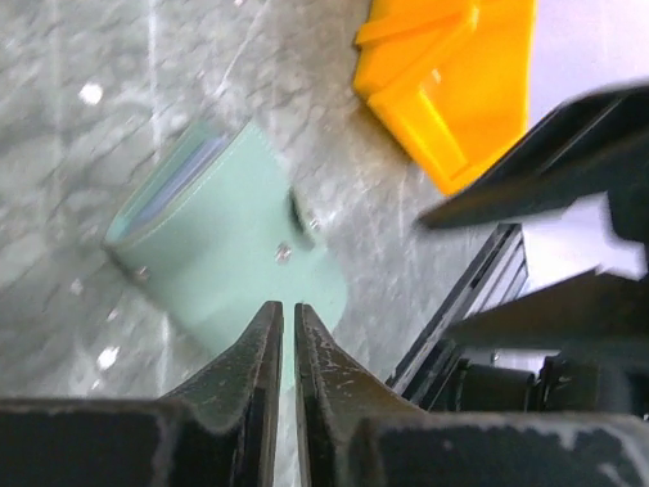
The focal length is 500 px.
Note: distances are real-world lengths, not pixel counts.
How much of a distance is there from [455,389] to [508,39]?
280 millimetres

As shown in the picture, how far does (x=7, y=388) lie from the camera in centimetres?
14.8

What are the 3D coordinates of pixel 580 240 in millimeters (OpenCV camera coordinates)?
(311, -3, 631)

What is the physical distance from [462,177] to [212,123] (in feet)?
0.671

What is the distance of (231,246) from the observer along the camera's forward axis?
0.199 metres

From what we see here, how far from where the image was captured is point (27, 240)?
154 mm

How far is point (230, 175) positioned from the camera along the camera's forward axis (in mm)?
196

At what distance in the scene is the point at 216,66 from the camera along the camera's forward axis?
0.737 ft

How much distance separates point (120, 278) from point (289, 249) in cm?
7.4

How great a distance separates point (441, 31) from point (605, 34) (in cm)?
34.7

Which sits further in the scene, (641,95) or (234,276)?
(234,276)

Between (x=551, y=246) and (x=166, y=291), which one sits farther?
(x=551, y=246)

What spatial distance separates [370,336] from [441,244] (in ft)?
0.455

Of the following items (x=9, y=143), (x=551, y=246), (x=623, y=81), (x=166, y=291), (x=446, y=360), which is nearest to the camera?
(x=9, y=143)

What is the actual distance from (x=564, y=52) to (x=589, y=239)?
0.725 feet

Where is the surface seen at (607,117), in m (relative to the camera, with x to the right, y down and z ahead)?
(0.092, -0.041, 0.169)

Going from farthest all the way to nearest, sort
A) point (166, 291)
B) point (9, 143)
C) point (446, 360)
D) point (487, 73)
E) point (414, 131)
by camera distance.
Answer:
point (446, 360), point (487, 73), point (414, 131), point (166, 291), point (9, 143)

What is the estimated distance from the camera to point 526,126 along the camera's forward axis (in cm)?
36.2

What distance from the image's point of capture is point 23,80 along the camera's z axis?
0.155m

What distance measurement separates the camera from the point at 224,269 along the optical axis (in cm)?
19.8

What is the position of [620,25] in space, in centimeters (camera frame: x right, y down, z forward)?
(29.5, -21.8, 52.2)

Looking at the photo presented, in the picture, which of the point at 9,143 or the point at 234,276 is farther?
the point at 234,276

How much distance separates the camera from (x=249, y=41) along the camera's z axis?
0.244 m
